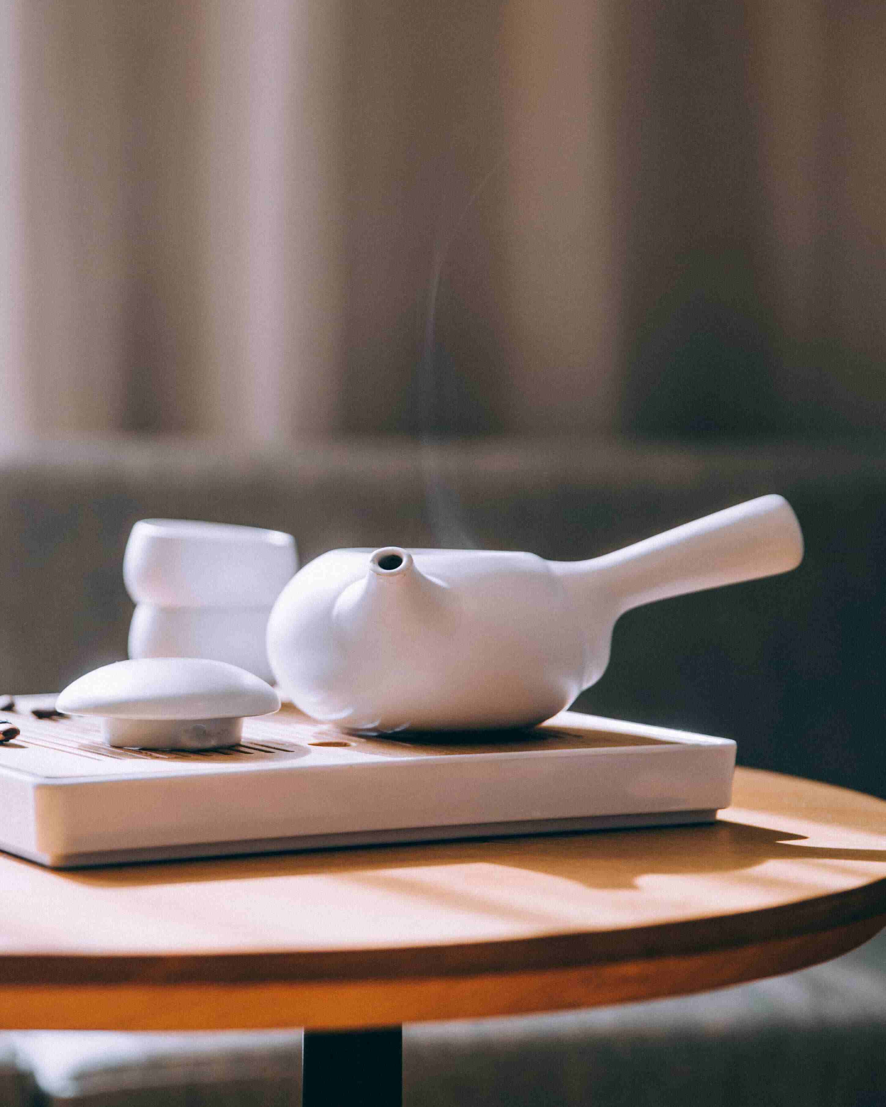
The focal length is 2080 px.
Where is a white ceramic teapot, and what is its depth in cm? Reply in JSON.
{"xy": [490, 620], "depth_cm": 63.7}
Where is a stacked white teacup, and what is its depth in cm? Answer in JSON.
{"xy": [205, 590], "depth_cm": 80.2}
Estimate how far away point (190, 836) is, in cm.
57.1
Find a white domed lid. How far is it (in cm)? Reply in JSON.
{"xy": [169, 691], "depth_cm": 60.7}
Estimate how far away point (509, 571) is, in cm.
65.0
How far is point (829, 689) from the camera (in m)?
1.06
